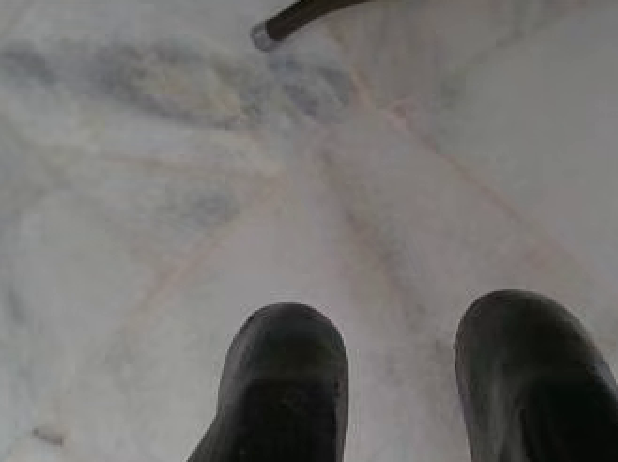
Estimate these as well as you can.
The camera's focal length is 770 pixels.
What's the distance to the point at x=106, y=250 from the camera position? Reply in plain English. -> 0.726 metres.
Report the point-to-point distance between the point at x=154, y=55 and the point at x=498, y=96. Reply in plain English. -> Best guess: 0.329 metres.
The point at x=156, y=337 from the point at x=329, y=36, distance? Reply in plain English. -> Roughly 0.320 metres.
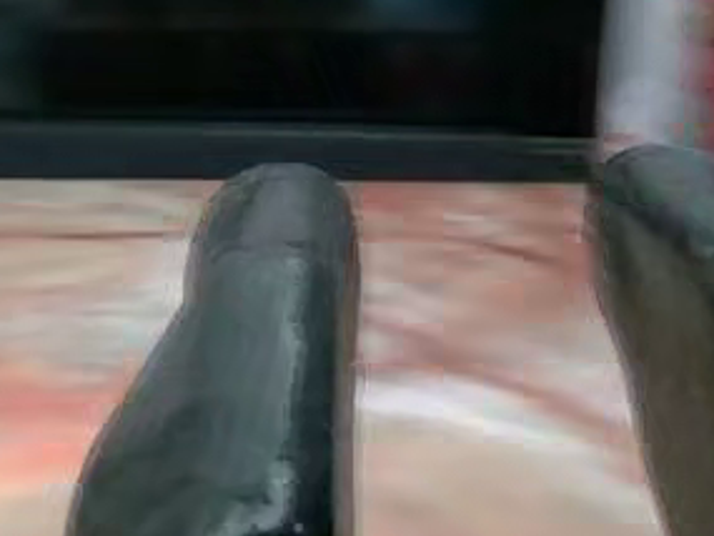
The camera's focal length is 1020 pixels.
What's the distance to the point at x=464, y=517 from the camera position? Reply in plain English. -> 0.368 metres.
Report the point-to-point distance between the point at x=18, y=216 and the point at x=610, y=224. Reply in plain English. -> Best guess: 0.707 metres.
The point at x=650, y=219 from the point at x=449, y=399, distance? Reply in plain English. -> Roughly 0.374 metres.
